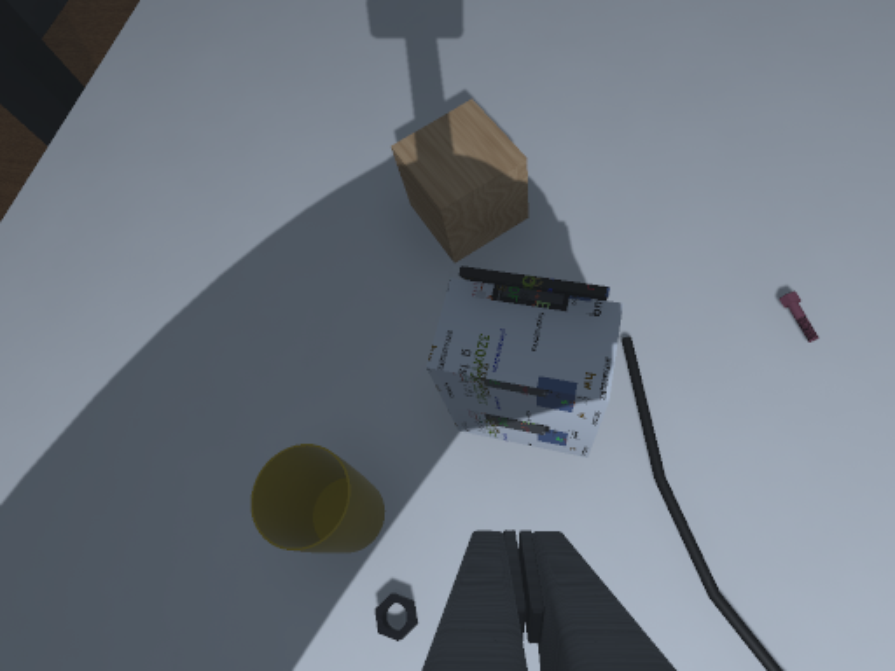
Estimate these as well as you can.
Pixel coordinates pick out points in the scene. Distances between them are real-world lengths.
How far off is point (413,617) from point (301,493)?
9 cm.
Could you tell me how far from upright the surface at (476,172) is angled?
90 degrees.
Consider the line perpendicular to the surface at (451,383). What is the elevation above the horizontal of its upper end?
0 degrees.
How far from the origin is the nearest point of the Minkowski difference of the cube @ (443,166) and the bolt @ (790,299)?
16 cm.
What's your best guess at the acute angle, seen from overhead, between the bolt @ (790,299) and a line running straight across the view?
75 degrees.
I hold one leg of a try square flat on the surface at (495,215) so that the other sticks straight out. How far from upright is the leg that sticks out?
90 degrees.
